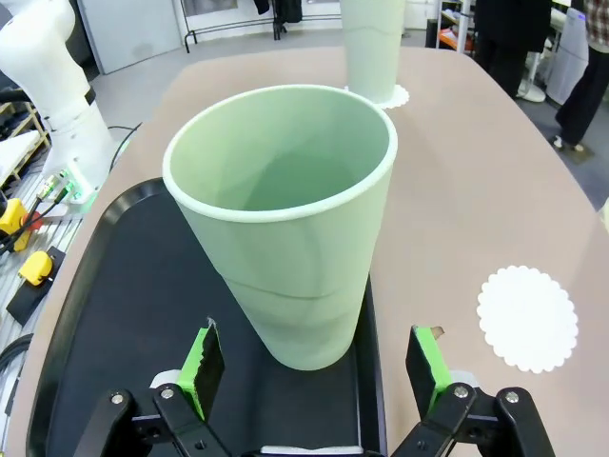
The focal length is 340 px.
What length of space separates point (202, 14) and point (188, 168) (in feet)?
13.400

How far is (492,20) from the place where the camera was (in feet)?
4.552

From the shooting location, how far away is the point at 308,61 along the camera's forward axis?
57.2 cm

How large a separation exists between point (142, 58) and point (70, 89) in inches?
150.97

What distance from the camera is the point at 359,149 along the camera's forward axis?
150mm

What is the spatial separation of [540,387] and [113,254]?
0.386 m

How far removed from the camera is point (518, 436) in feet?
0.216

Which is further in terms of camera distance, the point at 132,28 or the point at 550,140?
the point at 132,28

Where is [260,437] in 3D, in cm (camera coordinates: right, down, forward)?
(-2.9, 12.5, 19.3)

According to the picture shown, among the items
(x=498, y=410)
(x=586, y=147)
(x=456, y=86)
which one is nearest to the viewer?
(x=498, y=410)

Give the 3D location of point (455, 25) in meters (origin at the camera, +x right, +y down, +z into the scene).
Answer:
(1.275, -1.837, 2.365)

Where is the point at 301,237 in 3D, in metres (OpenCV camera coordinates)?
(-0.002, -0.001, 0.101)

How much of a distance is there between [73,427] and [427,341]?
259 mm

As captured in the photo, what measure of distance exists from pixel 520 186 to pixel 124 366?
41.7cm

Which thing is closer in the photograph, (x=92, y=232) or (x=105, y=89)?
(x=92, y=232)

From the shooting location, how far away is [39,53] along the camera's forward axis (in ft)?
1.144

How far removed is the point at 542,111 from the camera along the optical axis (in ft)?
6.876

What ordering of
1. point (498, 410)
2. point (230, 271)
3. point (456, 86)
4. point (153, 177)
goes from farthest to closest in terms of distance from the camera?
point (456, 86) → point (153, 177) → point (230, 271) → point (498, 410)

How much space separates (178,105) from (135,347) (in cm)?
40.8

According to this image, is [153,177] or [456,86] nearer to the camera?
[153,177]

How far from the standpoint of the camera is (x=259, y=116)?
15.5 cm

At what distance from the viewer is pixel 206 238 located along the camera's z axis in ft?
0.371

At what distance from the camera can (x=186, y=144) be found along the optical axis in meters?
0.131
